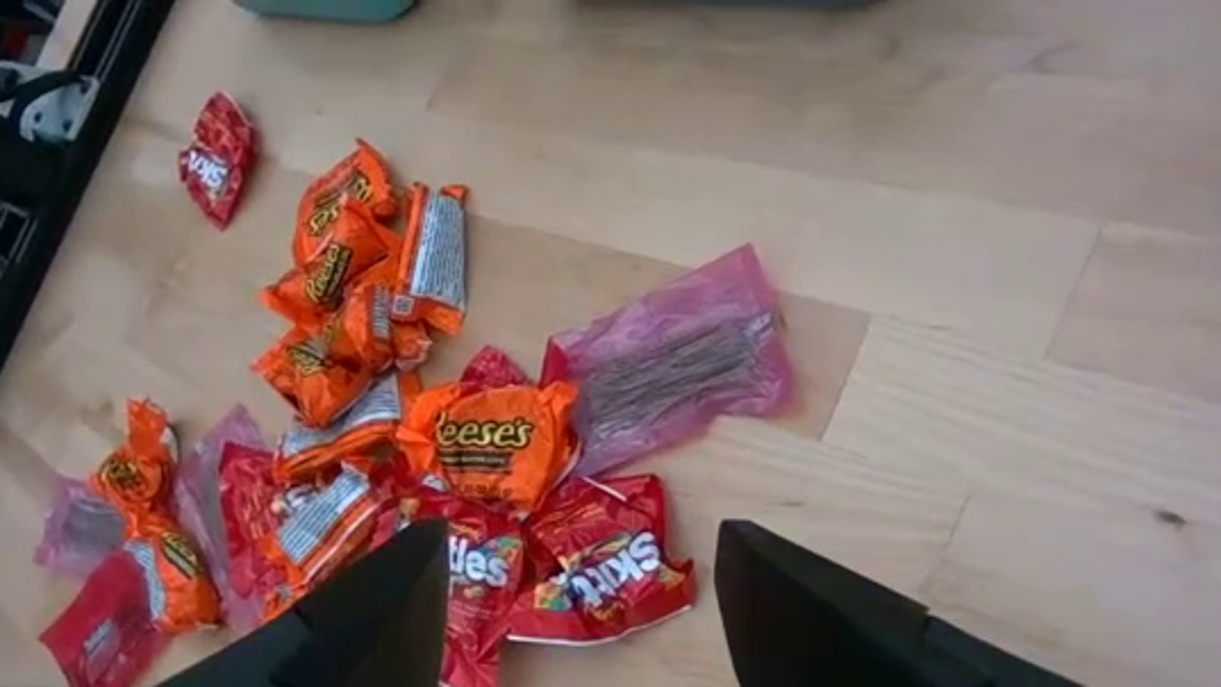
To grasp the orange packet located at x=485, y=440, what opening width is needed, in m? Approximately 0.043 meters.
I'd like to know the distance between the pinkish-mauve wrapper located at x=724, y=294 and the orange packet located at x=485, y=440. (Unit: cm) Around 10.5 centimeters.
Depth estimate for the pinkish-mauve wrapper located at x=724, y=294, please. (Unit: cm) Maybe 27.4 centimeters.
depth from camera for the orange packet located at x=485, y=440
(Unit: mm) It's 281 millimeters away.
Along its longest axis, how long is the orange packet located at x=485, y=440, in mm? 70 millimeters, roughly.
